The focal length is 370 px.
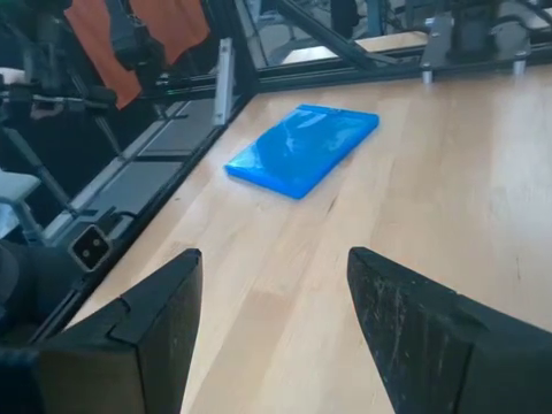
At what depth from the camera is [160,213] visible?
0.48 meters

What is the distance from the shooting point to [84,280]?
409 millimetres

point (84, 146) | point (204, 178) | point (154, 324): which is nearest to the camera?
point (154, 324)

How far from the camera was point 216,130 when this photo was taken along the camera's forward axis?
2.009 ft

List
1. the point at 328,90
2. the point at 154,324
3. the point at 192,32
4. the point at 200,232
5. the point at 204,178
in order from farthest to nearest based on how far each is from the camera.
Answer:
the point at 192,32 → the point at 328,90 → the point at 204,178 → the point at 200,232 → the point at 154,324

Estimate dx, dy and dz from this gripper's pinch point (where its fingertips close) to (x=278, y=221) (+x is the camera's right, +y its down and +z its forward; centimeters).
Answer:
(0.3, -0.2, 30.1)

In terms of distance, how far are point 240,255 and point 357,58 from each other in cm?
38.7

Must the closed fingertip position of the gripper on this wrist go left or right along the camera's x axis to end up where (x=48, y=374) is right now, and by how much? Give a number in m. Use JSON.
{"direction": "left", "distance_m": 0.023}

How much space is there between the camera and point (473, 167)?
400mm

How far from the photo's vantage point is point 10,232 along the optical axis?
1.49 meters

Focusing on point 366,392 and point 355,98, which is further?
point 355,98

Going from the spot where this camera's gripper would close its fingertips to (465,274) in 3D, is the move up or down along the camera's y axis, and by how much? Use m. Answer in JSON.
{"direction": "down", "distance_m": 0.035}

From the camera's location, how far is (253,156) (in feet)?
1.65

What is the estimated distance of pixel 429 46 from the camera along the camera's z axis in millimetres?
579

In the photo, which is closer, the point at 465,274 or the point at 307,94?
the point at 465,274

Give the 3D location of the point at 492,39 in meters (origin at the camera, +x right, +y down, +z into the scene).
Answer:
(0.288, -0.223, 0.522)

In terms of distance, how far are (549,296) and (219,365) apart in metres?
0.25

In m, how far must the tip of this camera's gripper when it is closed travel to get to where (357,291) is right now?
0.02

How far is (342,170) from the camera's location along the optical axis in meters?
0.45

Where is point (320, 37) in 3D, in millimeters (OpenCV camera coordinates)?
(68, -264, 585)

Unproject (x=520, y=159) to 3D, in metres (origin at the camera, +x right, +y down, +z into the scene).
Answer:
(0.241, -0.047, 0.392)

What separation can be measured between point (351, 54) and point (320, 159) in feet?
0.76

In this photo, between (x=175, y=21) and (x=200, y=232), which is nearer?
(x=200, y=232)

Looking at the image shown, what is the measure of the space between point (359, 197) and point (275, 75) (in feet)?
1.23

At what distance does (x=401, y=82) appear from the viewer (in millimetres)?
578

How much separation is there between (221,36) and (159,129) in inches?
79.87

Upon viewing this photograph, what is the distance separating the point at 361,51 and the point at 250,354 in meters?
0.48
